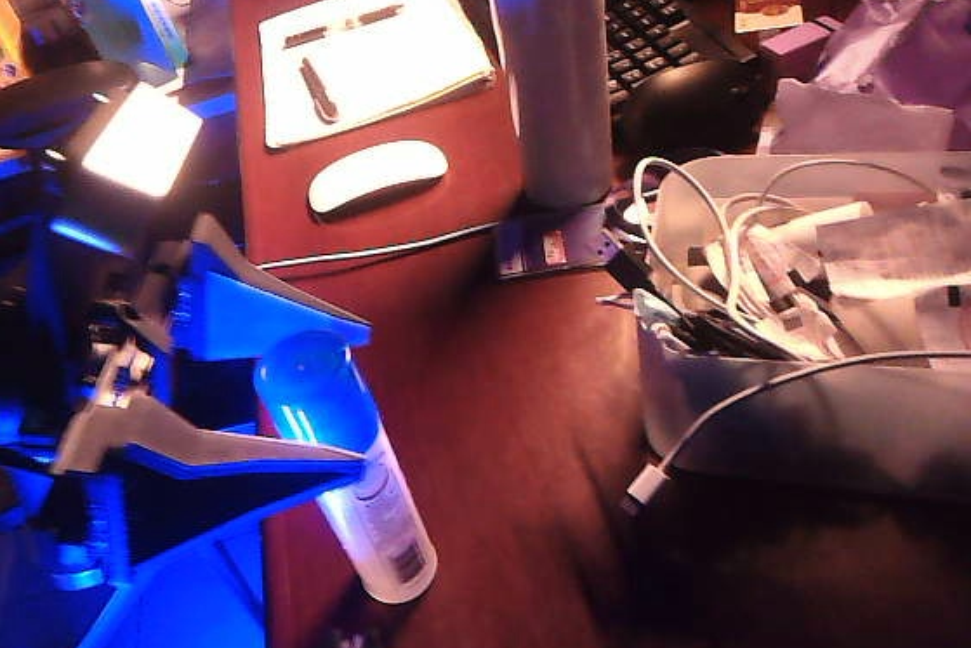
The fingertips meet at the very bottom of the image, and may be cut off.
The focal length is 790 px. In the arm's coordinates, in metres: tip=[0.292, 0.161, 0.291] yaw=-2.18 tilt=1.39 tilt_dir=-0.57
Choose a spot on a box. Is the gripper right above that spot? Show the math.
Box: pixel (876, 428)
Spot straight below the gripper: below the picture
Gap right in the picture ≈ 0.157 m
Gap up in the picture ≈ 0.180 m
Picture right, in the arm's axes = (cos(yaw), sin(yaw)) = (cos(-2.18), sin(-2.18)) = (-0.572, -0.820)
Picture up, in the arm's axes = (-sin(yaw), cos(yaw)) = (0.820, -0.572)
Move = gap right · picture right + gap up · picture up = 0.157 · (-0.572, -0.820) + 0.180 · (0.820, -0.572) = (0.058, -0.232) m
Target = tip + move = (0.292, 0.161) + (0.058, -0.232) = (0.350, -0.071) m
Length of the move = √(0.058² + (-0.232)²) = 0.239 m
Lined up (within 0.02 m)? 0.239 ≥ 0.02, so no
